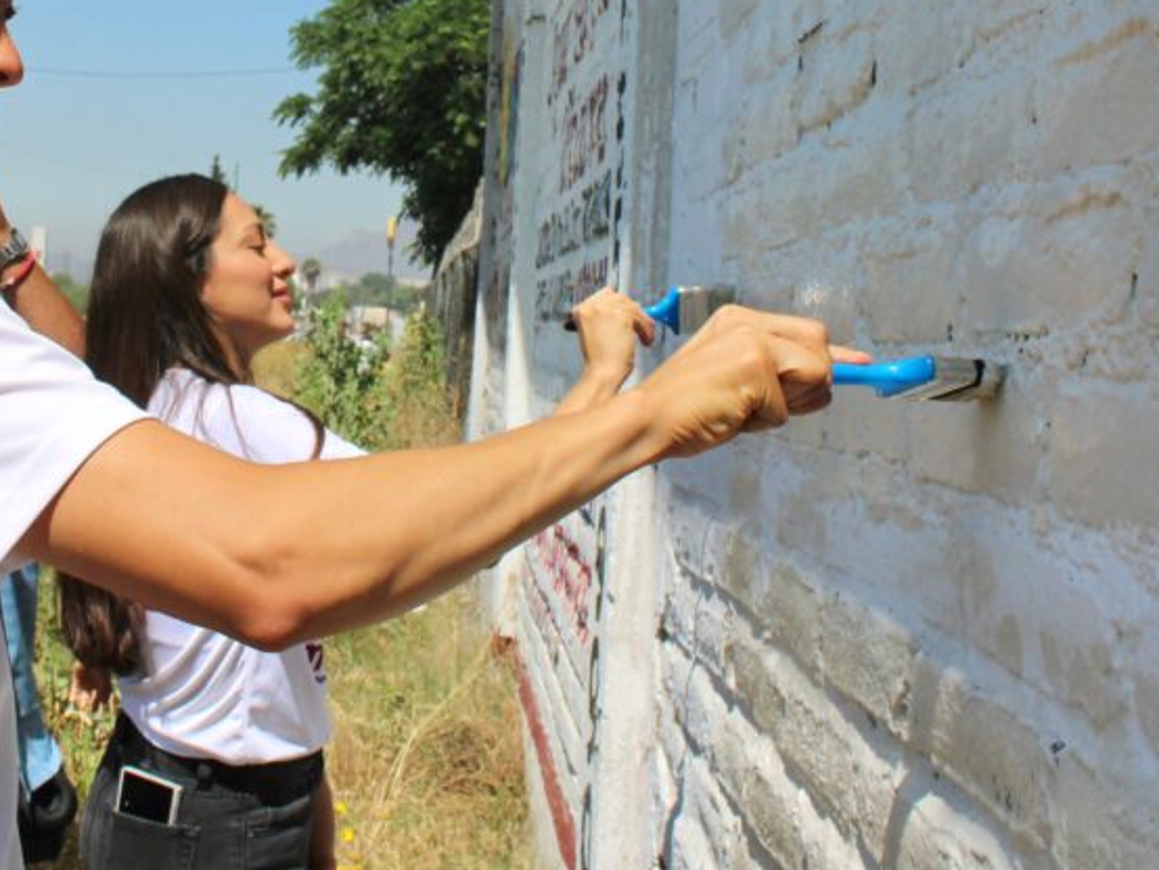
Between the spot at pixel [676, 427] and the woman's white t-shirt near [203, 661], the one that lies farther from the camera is the woman's white t-shirt near [203, 661].
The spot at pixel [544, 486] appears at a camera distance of 1.54 m.
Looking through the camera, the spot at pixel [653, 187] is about 2.91 m away.
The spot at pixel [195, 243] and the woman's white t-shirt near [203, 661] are 0.53 m apart.
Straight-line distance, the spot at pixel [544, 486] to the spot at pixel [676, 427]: 0.12 m.
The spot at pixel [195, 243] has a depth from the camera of 2.66 m.
